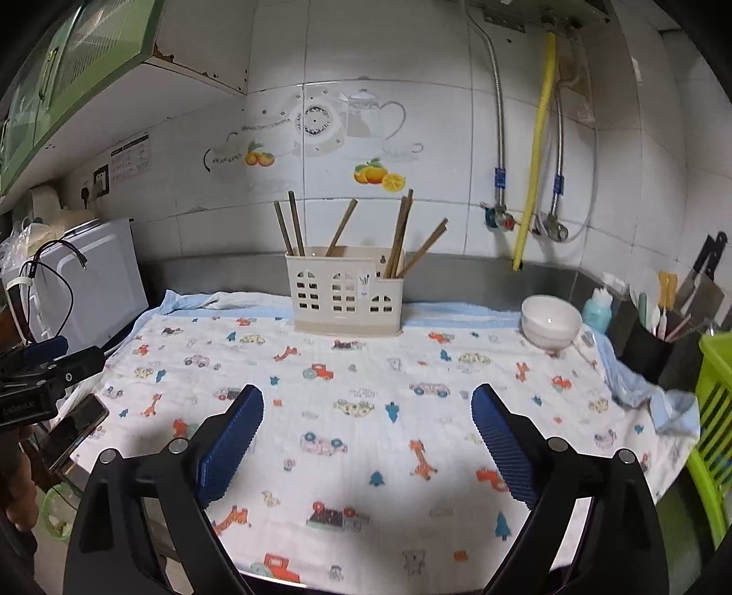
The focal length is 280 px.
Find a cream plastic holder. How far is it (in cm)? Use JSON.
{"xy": [341, 294], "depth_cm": 45.9}
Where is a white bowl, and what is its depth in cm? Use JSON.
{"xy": [560, 323], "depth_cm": 45.9}
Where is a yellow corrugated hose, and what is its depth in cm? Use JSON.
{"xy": [519, 251], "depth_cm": 53.2}
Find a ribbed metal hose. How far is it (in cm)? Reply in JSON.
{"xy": [499, 104], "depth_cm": 37.1}
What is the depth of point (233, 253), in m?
0.580
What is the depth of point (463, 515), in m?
0.208
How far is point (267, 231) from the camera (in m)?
0.558
